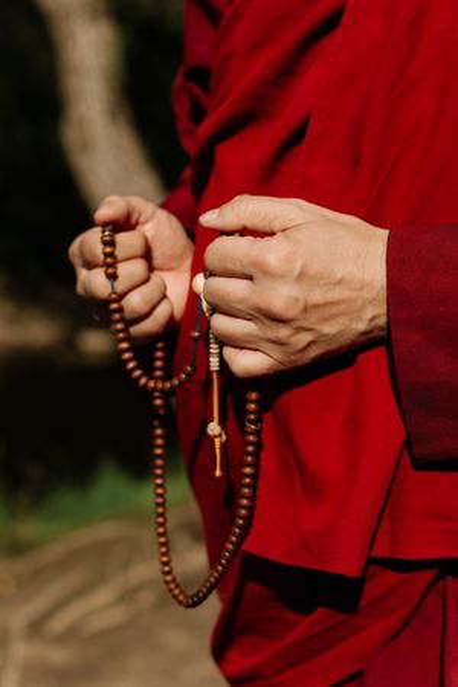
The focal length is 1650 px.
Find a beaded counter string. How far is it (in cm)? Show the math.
Location: (159, 429)
Opposite edges: (110, 225), (223, 576)
Size in pixels = sqrt((223 - 110)**2 + (576 - 225)**2) = 369 px
Actual size ~ 22.0 cm
Distance from the camera = focal length * actual size / size in pixels = 1650 * 22.0 / 369 = 98.4 cm
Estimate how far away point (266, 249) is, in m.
0.853
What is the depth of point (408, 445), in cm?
88.0
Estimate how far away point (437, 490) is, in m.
0.879
